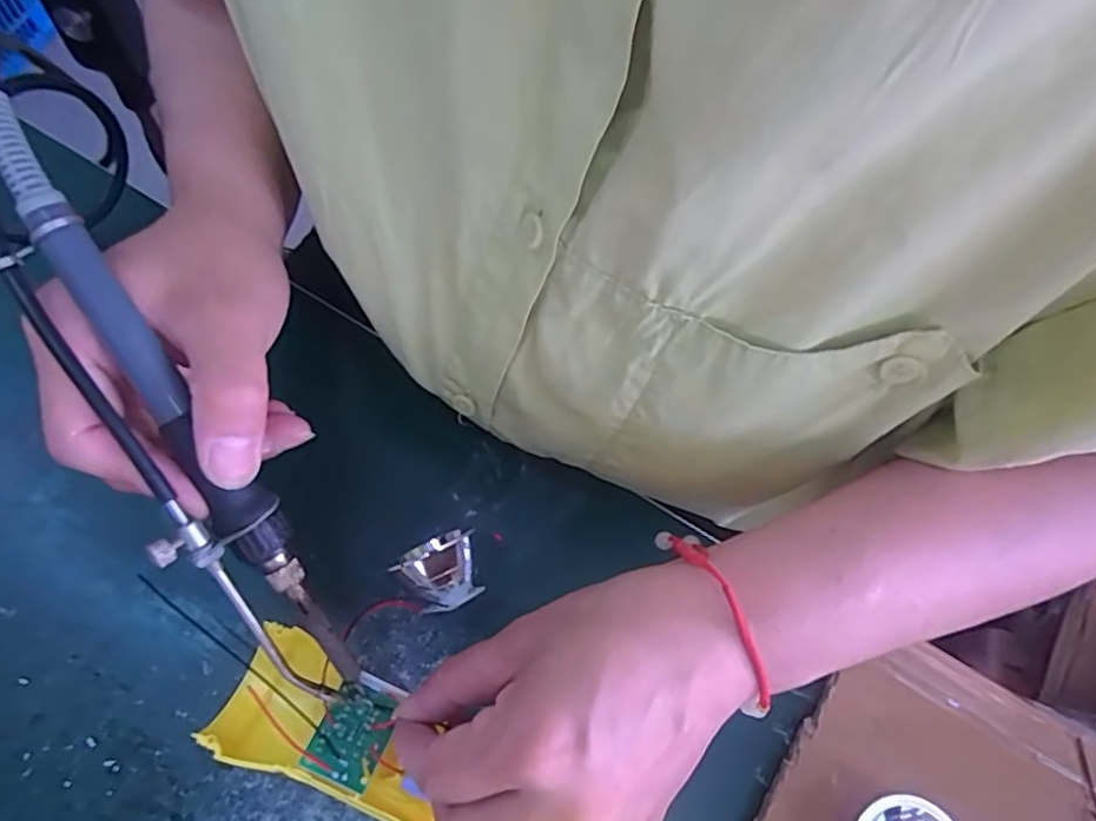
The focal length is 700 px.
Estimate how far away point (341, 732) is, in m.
0.251
